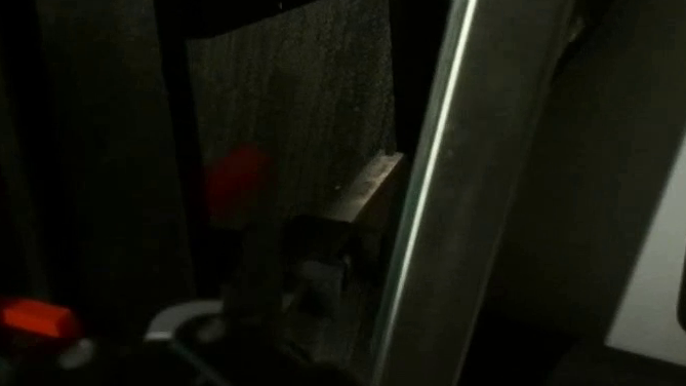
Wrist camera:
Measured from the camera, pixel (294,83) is 103.5 cm away.
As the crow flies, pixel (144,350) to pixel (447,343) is 6.7 cm.
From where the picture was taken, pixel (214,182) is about 35.5 cm away.
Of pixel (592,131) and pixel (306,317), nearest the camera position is pixel (592,131).
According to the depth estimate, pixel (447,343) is 16.0 cm from the camera.
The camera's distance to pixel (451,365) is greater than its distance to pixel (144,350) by 4.1 cm.
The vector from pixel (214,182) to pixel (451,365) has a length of 21.5 cm.
